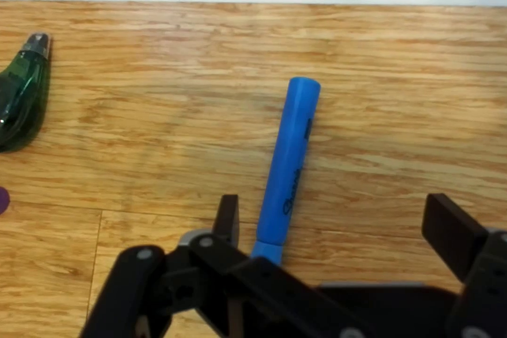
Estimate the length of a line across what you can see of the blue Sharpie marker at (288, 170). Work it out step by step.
Physical size ≈ 1.6 cm
Opposite edges: (270, 166), (300, 173)
Size in pixels = sqrt((300 - 270)^2 + (173 - 166)^2) = 31 px
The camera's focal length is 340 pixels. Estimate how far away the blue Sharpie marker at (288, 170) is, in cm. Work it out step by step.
Depth = focal length * physical size / size in pixels = 340 * 1.6 / 31 = 17.5 cm
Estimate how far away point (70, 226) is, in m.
0.213
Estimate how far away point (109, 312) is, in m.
0.085
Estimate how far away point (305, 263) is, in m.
0.192
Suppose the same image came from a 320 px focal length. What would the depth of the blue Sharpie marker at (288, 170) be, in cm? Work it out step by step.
Depth = focal length * physical size / size in pixels = 320 * 1.6 / 31 = 16.5 cm
